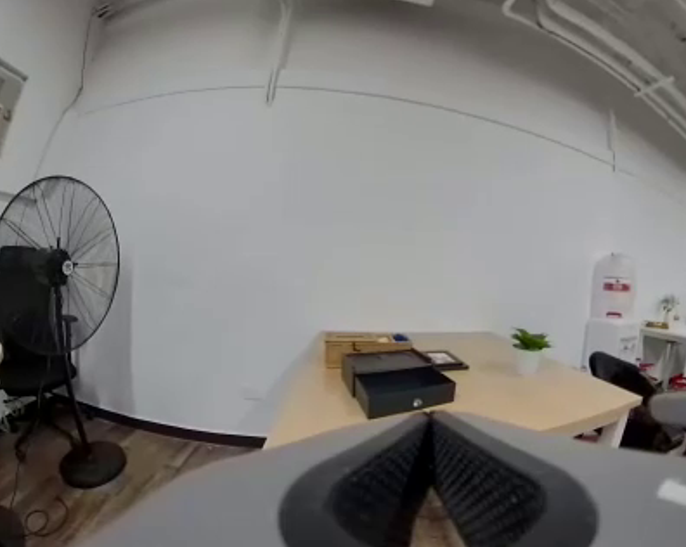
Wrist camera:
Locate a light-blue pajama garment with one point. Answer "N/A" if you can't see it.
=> N/A
